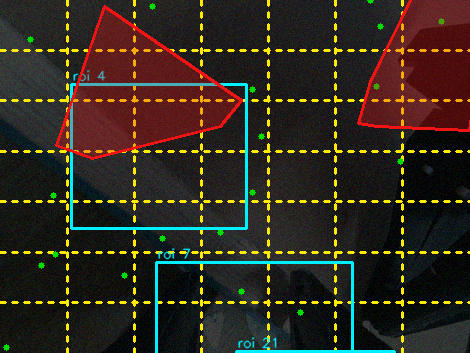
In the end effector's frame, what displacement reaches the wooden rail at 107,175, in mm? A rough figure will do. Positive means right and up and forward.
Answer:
(-33, 40, -4)
